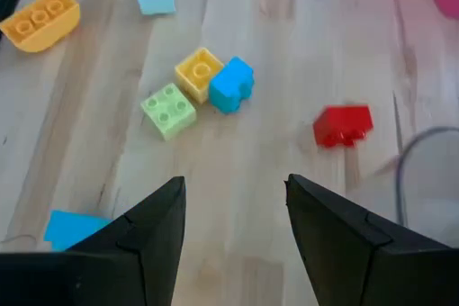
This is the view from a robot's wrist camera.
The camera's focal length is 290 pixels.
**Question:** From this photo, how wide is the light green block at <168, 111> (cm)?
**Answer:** ~3 cm

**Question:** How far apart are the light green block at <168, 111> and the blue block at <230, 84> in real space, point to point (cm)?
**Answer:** ~5 cm

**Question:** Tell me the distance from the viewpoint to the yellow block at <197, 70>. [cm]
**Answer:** ~24 cm

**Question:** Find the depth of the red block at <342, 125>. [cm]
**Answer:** ~21 cm

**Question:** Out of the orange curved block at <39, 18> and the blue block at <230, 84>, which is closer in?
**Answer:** the blue block

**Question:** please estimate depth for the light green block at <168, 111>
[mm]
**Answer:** ~226 mm

